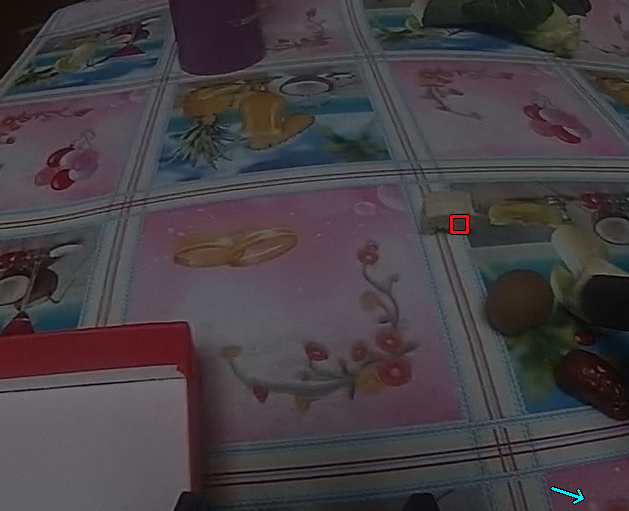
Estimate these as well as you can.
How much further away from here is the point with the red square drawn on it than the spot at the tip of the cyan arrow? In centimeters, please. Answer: 8.1
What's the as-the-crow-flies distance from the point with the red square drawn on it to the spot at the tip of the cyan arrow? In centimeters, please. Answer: 12.4
